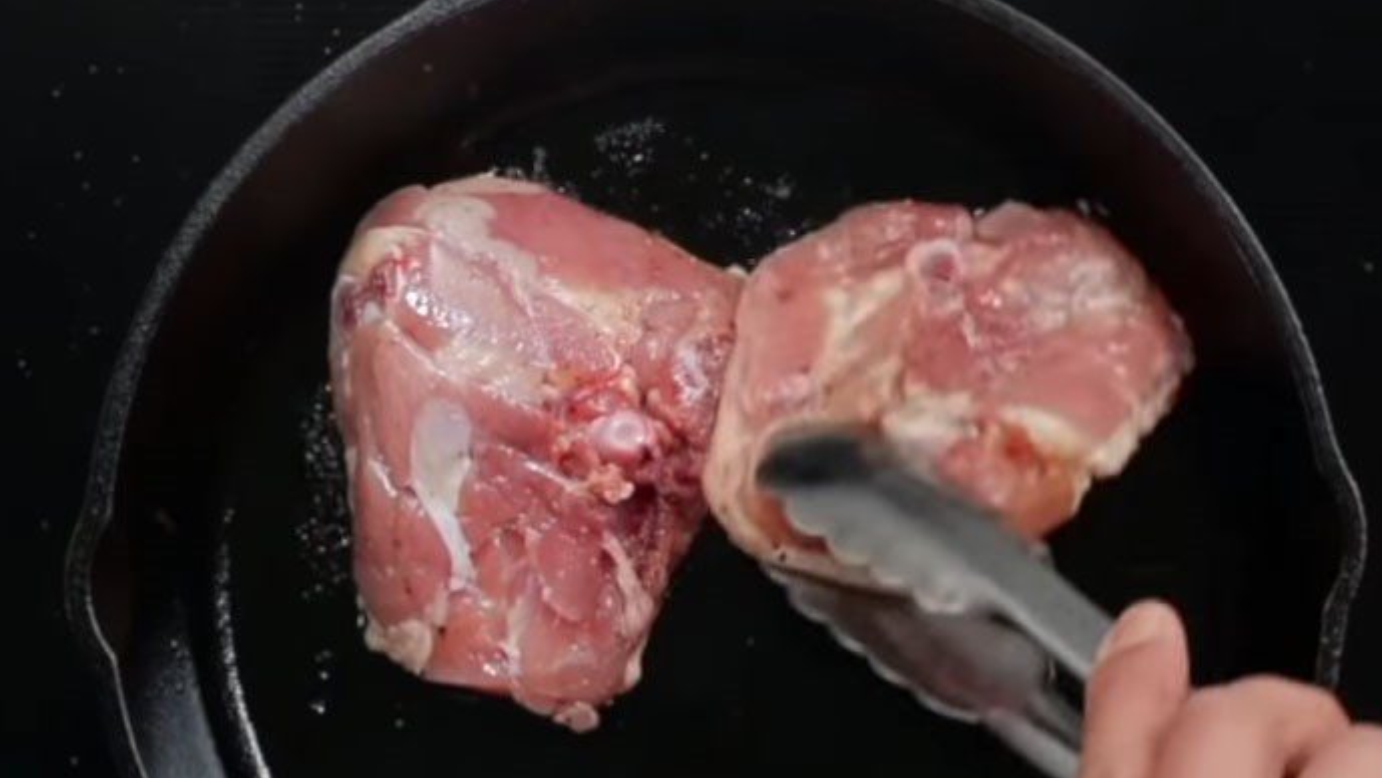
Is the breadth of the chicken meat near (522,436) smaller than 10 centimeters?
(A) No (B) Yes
B
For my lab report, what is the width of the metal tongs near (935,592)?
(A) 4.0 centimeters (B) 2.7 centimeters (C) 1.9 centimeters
A
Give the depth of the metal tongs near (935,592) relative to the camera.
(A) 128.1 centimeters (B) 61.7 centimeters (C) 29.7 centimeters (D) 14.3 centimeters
B
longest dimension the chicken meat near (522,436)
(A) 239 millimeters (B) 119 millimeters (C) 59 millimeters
B
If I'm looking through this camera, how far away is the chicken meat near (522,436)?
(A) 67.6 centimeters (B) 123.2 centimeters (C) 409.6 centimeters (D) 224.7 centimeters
A
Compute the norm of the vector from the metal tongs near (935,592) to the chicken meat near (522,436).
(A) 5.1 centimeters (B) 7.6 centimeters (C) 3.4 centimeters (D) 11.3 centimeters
D
